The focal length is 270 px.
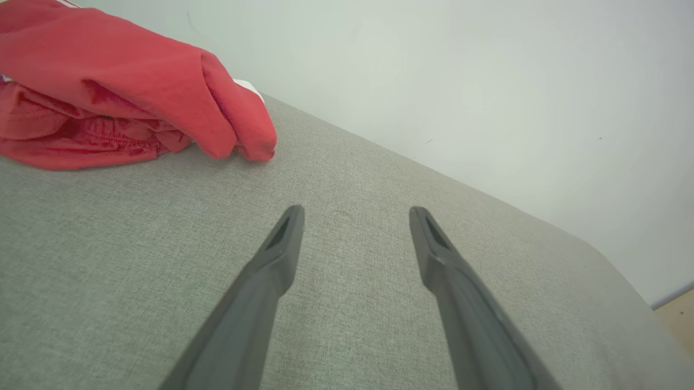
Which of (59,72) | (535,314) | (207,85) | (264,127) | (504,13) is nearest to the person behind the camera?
(59,72)

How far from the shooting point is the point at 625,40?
513mm

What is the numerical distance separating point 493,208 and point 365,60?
15.95 inches

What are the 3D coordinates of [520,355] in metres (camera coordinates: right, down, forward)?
(0.038, 0.032, 0.055)

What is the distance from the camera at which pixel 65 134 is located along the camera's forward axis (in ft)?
0.627

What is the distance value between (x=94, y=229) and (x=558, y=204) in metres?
0.983

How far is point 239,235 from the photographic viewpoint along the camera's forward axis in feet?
0.690

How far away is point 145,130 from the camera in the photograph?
22.1 centimetres

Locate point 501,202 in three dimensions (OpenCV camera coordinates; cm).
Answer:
(31.1, -0.9, 52.2)

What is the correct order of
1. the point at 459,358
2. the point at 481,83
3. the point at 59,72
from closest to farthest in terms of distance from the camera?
the point at 459,358 < the point at 59,72 < the point at 481,83

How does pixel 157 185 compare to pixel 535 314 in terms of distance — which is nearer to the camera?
pixel 157 185

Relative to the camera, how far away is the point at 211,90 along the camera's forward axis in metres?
0.207

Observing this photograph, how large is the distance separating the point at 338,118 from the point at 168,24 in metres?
0.417

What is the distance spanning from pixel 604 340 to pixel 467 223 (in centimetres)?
21.3

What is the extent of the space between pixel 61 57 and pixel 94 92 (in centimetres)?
3.6

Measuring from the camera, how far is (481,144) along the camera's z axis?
26.15 inches

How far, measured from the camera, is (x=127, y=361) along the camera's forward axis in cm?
13.6

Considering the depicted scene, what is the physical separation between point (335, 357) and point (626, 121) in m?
0.878

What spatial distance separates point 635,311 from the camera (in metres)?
0.401

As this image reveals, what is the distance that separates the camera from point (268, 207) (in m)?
0.240

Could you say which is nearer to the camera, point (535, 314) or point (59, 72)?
point (59, 72)

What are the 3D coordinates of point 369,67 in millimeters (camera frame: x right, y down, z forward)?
(50, -310, 577)
